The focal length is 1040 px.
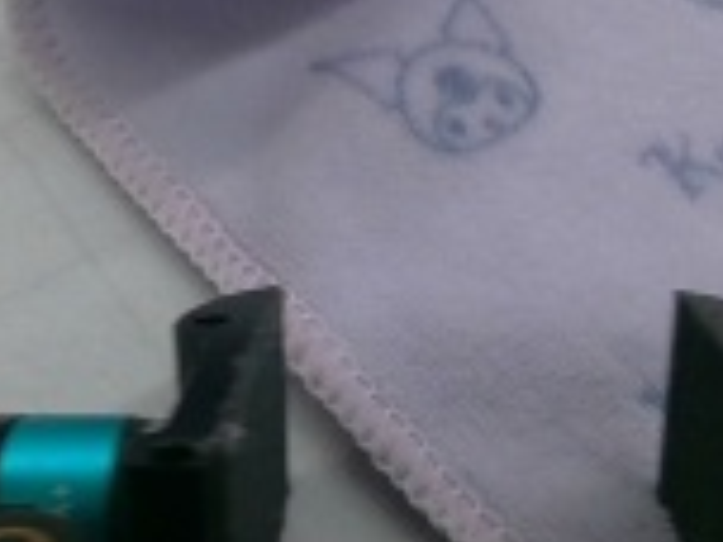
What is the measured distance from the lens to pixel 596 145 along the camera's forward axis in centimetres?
13.2

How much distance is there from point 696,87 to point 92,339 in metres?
0.089

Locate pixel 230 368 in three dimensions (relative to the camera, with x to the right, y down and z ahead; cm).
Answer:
(-1.0, 0.8, 8.0)

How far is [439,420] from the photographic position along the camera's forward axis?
0.319 ft

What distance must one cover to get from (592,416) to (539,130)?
0.045 m

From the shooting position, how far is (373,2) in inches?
5.75

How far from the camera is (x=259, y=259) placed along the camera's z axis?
10.8 centimetres

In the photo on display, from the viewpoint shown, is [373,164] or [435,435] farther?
[373,164]

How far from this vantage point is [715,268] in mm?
120

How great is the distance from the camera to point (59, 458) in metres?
0.077

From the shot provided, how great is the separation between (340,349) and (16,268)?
45 millimetres

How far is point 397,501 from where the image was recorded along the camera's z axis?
10.8cm

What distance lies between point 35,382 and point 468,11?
0.255 feet

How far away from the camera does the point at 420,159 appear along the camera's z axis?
0.124 m

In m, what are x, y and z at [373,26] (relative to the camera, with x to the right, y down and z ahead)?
(0.002, -0.033, 0.142)

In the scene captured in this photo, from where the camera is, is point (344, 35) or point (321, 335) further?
point (344, 35)
